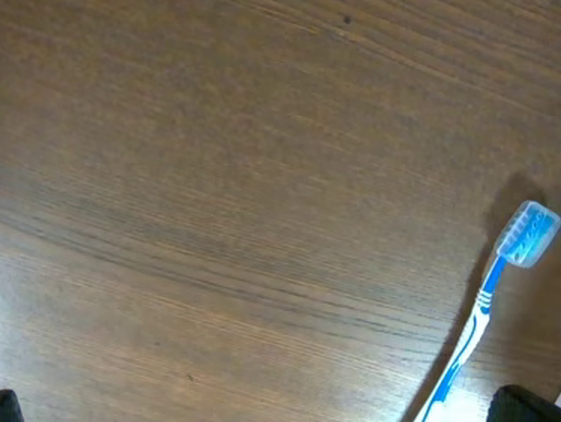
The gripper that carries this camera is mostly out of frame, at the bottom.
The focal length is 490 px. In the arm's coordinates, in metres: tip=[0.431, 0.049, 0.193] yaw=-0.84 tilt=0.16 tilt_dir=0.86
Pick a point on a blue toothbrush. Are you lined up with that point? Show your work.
Blue toothbrush: pixel (533, 227)
Where the gripper would land: (268, 198)
Error right in the image ≈ 0.151 m
Error up in the image ≈ -0.012 m
Image right, in the arm's axes = (cos(yaw), sin(yaw)) = (cos(-0.84), sin(-0.84)) = (0.667, -0.745)
Image up, in the arm's axes = (-sin(yaw), cos(yaw)) = (0.745, 0.667)
Move = error right × image right + error up × image up = 0.151 × (0.667, -0.745) + (-0.012) × (0.745, 0.667) = (0.092, -0.120) m
Goal = tip + move = (0.431, 0.049) + (0.092, -0.120) = (0.523, -0.071) m
Distance to move = √(0.092² + (-0.120)²) = 0.151 m
Lined up (within 0.02 m)? 0.151 ≥ 0.02, so no
